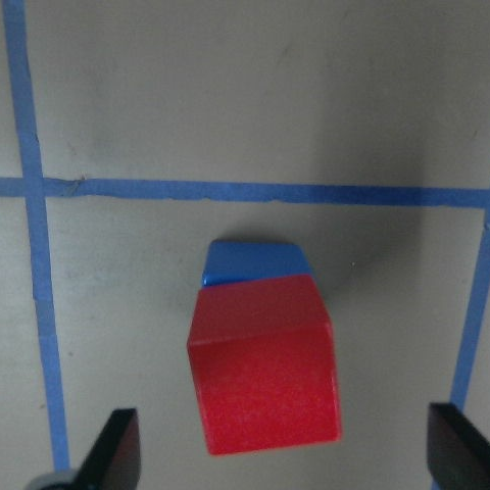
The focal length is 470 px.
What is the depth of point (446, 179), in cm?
24.1
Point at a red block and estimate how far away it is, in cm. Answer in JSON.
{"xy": [259, 337], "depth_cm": 15.8}
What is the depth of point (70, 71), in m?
0.222
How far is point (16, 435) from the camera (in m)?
0.284
